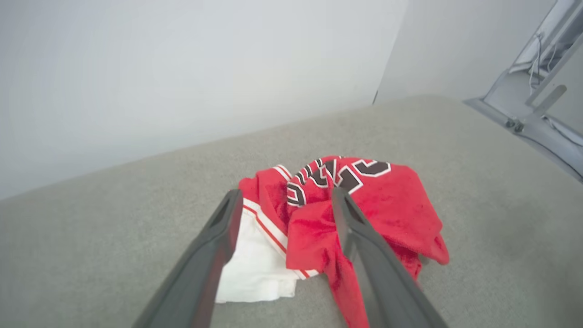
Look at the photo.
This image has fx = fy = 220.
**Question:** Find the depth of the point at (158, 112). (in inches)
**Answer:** 17.3 inches from the camera.

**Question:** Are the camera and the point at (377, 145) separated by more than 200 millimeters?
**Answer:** yes

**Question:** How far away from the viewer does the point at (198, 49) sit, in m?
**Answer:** Approximately 0.402 meters.

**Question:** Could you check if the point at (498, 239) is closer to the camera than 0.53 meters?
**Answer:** yes

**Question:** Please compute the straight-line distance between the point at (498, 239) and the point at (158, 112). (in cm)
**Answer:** My estimate is 60.4 centimeters.

